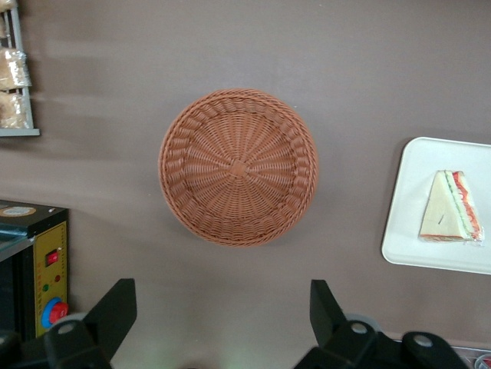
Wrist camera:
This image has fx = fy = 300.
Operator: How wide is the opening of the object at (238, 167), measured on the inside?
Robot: 27.5cm
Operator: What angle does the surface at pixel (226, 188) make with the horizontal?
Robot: 1 deg
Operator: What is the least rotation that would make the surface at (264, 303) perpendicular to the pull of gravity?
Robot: 0 deg
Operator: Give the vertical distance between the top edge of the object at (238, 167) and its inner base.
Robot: 4.6cm
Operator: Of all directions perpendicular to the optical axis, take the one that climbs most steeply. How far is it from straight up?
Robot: 79 deg
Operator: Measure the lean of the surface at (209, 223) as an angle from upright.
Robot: 38 deg
